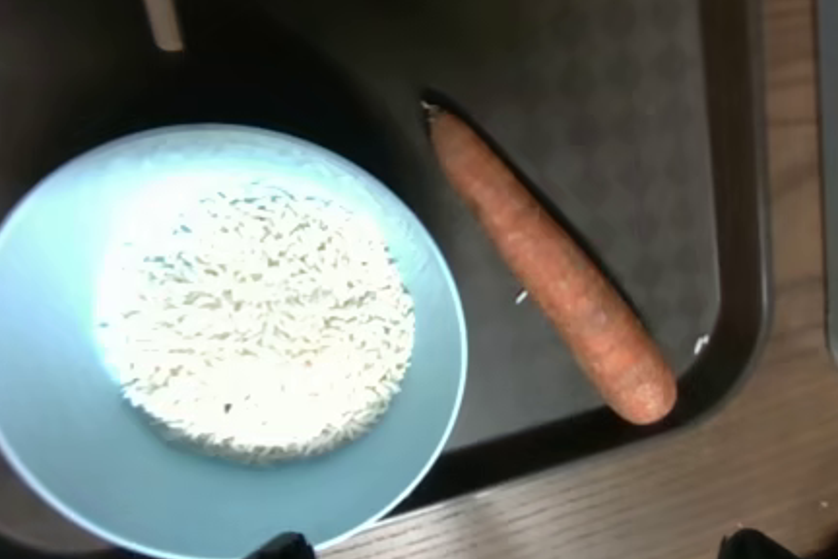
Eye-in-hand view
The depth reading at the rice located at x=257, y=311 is 18.9 centimetres.
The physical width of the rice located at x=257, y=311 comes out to 9.2 centimetres.
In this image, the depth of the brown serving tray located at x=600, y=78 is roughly 21.2 centimetres.
